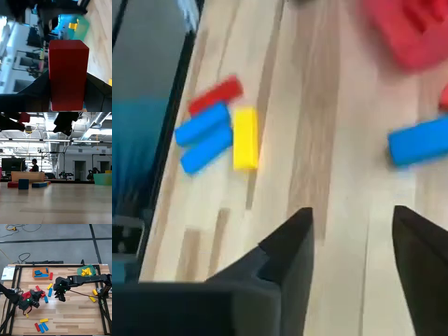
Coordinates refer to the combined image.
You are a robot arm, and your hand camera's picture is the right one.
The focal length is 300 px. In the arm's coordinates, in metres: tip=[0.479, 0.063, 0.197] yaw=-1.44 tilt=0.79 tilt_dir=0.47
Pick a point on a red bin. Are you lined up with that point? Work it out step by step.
Red bin: at (440, 29)
Where the gripper would land if it went straight down: (398, 262)
Error right in the image ≈ 0.059 m
Error up in the image ≈ 0.188 m
Image right, in the arm's axes = (cos(yaw), sin(yaw)) = (cos(-1.44), sin(-1.44)) = (0.130, -0.991)
Image up, in the arm's axes = (-sin(yaw), cos(yaw)) = (0.991, 0.130)
Move = error right × image right + error up × image up = 0.059 × (0.130, -0.991) + 0.188 × (0.991, 0.130) = (0.194, -0.034) m
Goal = tip + move = (0.479, 0.063) + (0.194, -0.034) = (0.673, 0.029) m
Length of the move = √(0.194² + (-0.034)²) = 0.197 m
Lined up (within 0.02 m)? 0.197 ≥ 0.02, so no
